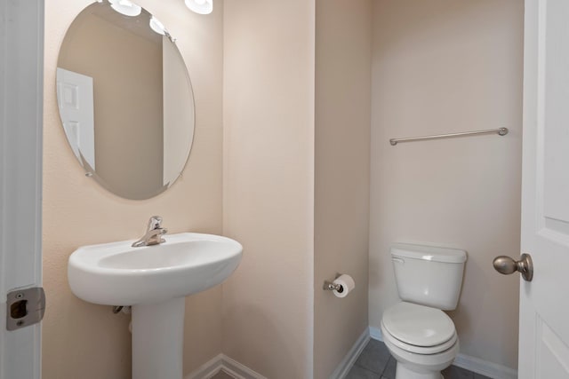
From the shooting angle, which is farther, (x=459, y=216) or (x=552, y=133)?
(x=459, y=216)

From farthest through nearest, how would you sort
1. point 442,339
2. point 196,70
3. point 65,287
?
point 196,70
point 442,339
point 65,287

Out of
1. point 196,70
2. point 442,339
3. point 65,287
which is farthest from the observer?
point 196,70

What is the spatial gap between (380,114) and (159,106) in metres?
1.46

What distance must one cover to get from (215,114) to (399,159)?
128 centimetres

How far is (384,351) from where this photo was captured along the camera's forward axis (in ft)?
5.32

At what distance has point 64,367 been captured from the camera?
90cm

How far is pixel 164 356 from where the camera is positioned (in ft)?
3.13

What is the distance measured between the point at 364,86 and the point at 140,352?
6.32 ft

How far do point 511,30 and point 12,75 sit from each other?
2111mm

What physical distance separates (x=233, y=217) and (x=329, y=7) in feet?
4.12

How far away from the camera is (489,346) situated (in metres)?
1.43

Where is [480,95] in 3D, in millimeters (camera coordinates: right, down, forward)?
(1186, -570, 1447)

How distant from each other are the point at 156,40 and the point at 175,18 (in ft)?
0.58

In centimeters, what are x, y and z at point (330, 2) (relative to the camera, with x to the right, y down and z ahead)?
(24, -97, 124)

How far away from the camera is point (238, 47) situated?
4.59 ft

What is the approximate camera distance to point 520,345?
60cm

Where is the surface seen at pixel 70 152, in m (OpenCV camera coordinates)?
(-0.81, -0.14, 0.91)

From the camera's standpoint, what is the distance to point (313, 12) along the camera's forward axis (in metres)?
1.13

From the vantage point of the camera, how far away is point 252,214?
1.36 m

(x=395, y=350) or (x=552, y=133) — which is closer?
(x=552, y=133)

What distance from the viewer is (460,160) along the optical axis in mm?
1506

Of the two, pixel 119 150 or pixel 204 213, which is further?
pixel 204 213
